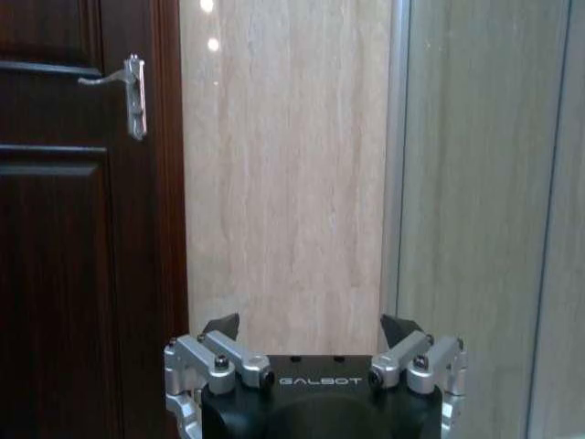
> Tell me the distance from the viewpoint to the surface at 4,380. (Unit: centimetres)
73.8 centimetres
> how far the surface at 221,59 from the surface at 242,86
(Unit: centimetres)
6.3 centimetres
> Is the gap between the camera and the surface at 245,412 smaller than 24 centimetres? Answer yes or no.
yes
